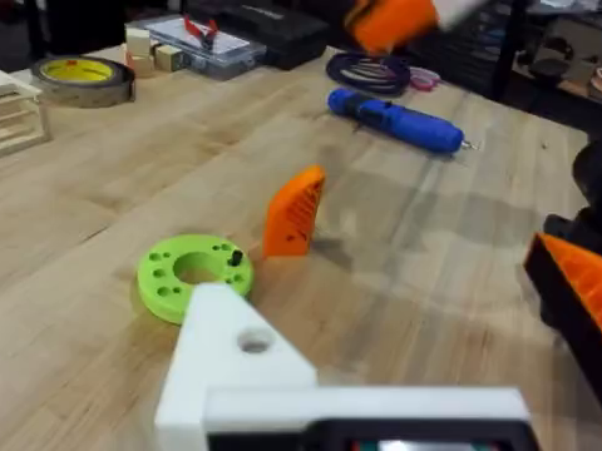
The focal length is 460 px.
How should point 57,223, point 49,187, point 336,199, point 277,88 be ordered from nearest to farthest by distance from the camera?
point 57,223 → point 49,187 → point 336,199 → point 277,88

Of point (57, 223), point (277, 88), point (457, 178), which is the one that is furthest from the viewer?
point (277, 88)

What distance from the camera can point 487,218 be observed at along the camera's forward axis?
53.3cm

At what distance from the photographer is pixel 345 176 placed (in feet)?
1.823

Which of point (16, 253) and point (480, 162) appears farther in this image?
point (480, 162)

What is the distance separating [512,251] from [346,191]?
0.635 ft

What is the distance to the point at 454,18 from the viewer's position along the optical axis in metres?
0.262

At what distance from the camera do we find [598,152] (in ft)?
1.273

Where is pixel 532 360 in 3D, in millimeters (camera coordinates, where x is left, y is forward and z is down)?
(-191, 369, 111)

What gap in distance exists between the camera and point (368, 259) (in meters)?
0.436

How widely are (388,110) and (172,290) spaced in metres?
0.437

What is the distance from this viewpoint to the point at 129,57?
65.5 centimetres

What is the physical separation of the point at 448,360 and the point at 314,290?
0.122m

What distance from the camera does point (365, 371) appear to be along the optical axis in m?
0.334

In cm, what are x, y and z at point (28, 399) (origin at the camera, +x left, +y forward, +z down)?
(16.3, 27.7, 10.4)

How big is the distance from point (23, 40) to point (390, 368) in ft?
10.667

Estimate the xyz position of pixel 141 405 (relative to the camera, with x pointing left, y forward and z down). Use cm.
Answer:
(9.9, 28.6, 11.2)

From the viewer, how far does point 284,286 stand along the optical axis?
1.278 ft

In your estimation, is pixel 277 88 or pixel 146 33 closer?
pixel 146 33

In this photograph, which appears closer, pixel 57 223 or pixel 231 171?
pixel 57 223

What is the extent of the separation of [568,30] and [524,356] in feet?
5.381

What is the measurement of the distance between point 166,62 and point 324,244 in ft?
1.425

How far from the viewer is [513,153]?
70.4cm
